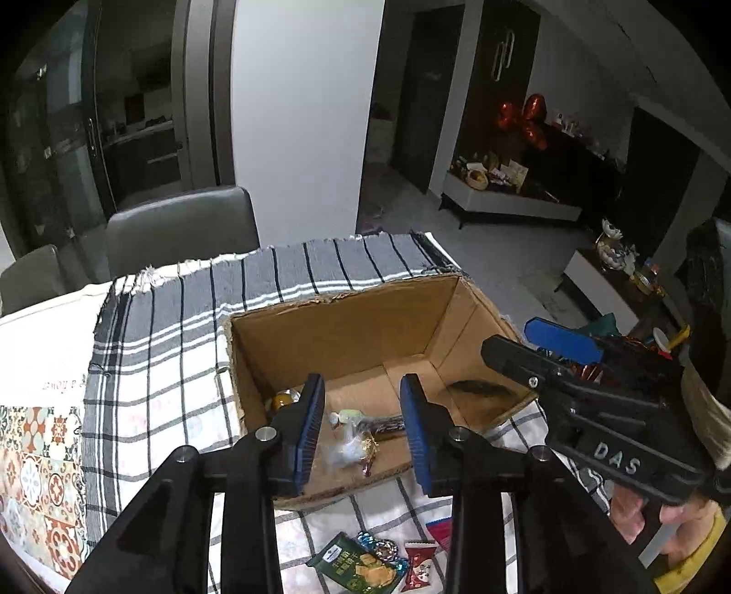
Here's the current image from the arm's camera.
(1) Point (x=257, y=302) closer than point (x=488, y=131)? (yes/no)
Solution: Yes.
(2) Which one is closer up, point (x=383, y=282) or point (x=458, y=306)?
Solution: Point (x=458, y=306).
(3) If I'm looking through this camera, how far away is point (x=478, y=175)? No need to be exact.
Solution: Roughly 191 cm.
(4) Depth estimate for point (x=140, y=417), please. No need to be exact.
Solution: Roughly 27 cm.
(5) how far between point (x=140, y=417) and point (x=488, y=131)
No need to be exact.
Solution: Roughly 276 cm.
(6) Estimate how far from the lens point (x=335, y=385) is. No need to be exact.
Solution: Roughly 34 cm.
